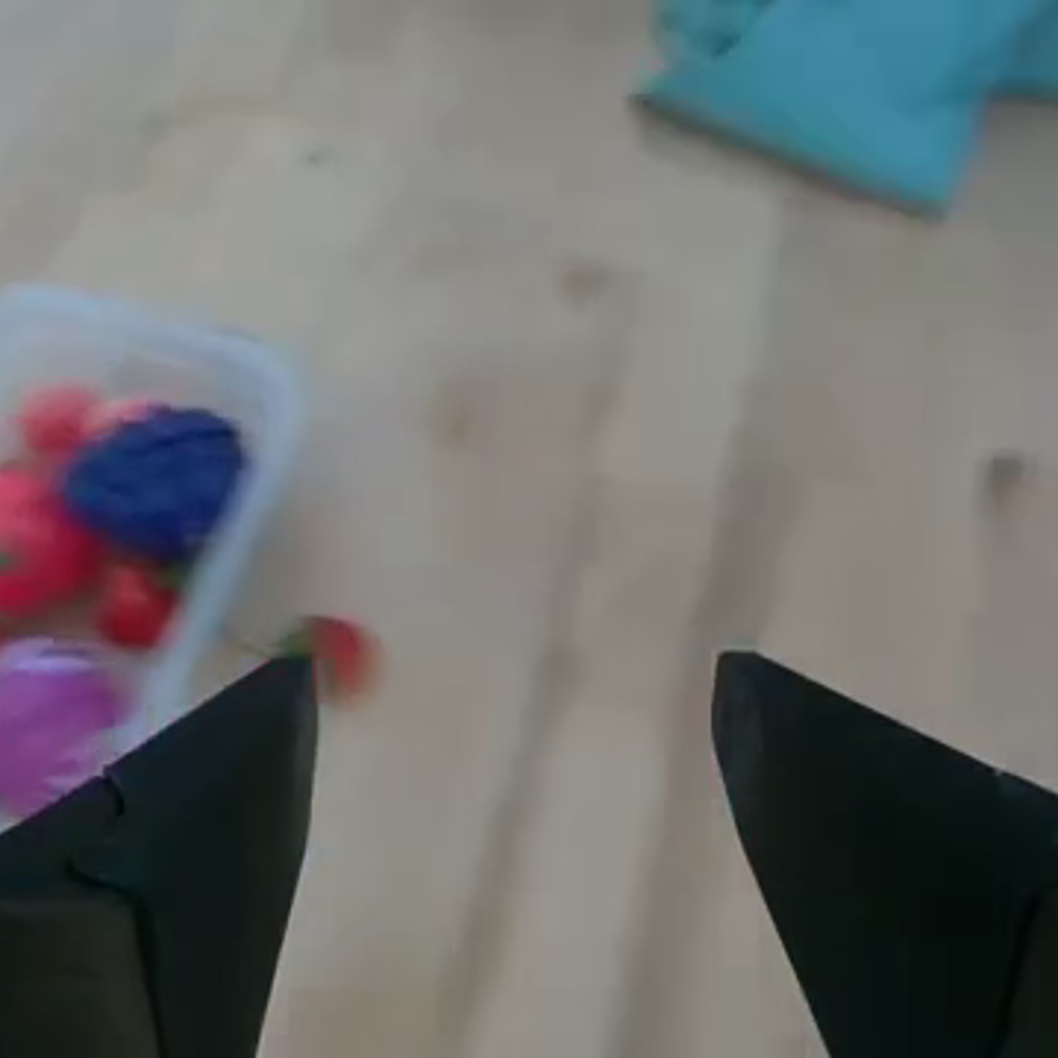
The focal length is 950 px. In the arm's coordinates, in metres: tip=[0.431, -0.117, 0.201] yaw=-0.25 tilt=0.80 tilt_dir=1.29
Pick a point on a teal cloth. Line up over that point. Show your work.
Teal cloth: pixel (871, 72)
Where the gripper would land: (449, 889)
Error right in the picture ≈ 0.175 m
Error up in the picture ≈ 0.315 m
Picture right, in the arm's axes = (cos(yaw), sin(yaw)) = (cos(-0.25), sin(-0.25)) = (0.969, -0.247)
Picture up, in the arm's axes = (-sin(yaw), cos(yaw)) = (0.247, 0.969)
Move = error right × picture right + error up × picture up = 0.175 × (0.969, -0.247) + 0.315 × (0.247, 0.969) = (0.247, 0.262) m
Target = tip + move = (0.431, -0.117) + (0.247, 0.262) = (0.678, 0.145) m
Length of the move = √(0.247² + 0.262²) = 0.360 m
Lined up to begin with (within 0.02 m)? 0.360 ≥ 0.02, so no
